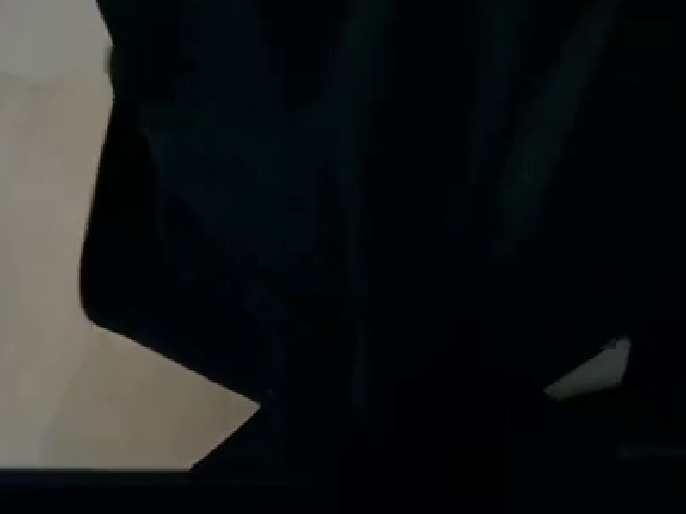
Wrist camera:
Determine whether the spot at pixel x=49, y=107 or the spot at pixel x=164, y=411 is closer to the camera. Should be the spot at pixel x=164, y=411.
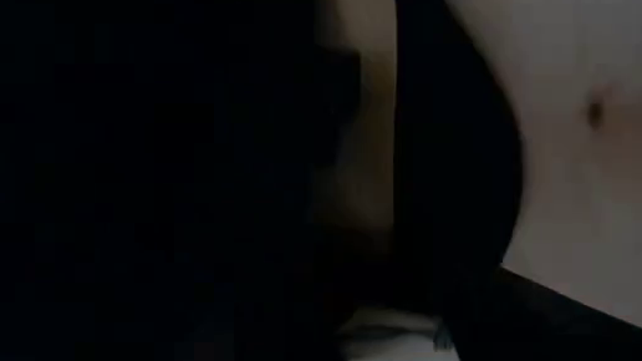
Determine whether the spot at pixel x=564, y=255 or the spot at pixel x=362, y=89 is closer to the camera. Should be the spot at pixel x=564, y=255.
